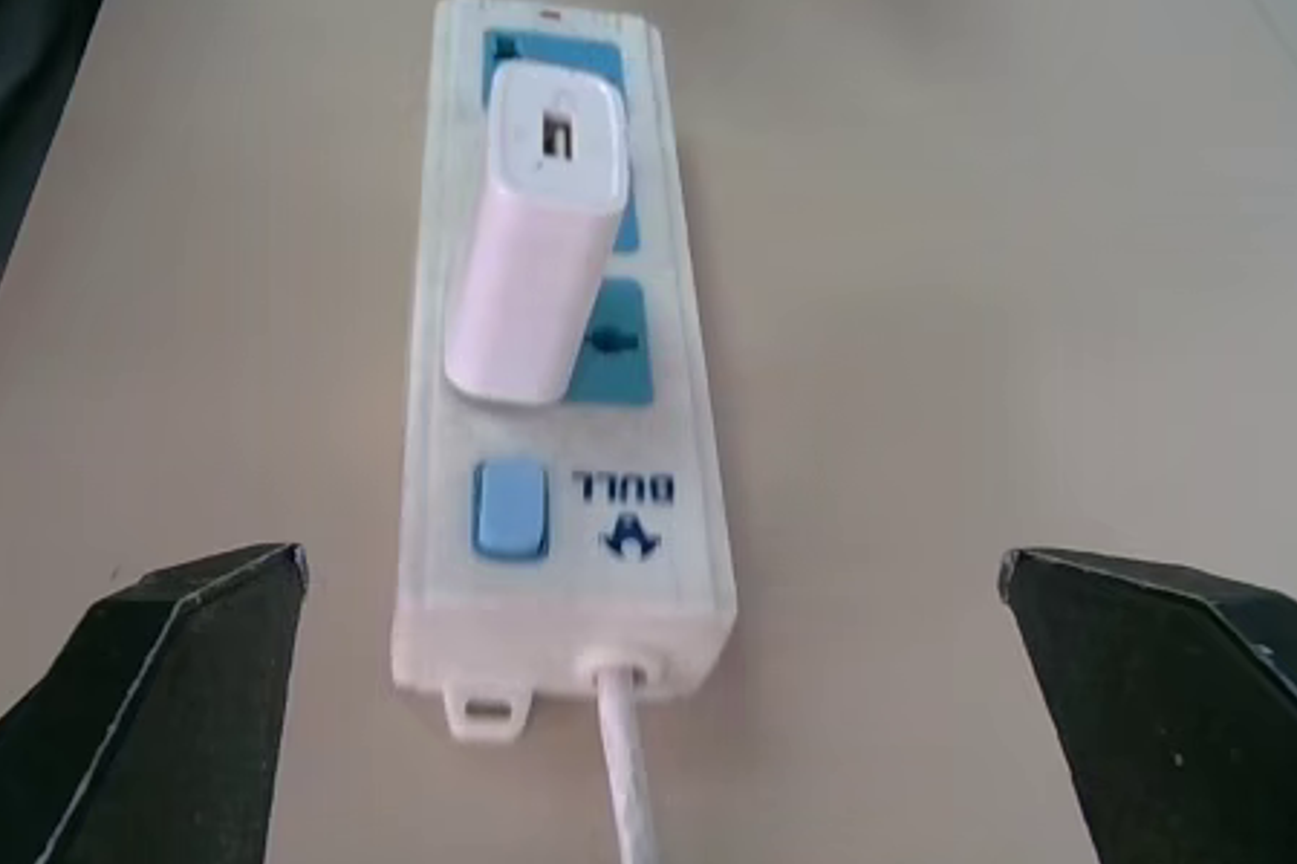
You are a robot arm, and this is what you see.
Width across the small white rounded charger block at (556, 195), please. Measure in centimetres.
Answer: Just about 2.1 centimetres.
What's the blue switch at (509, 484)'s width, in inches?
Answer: 0.5 inches or so.
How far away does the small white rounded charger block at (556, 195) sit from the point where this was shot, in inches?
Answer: Depth: 6.6 inches.
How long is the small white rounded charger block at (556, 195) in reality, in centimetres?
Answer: Best guess, 5.5 centimetres.
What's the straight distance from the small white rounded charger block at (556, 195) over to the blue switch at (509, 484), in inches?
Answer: 1.8 inches or so.
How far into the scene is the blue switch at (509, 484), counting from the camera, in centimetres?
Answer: 18.5 centimetres, roughly.
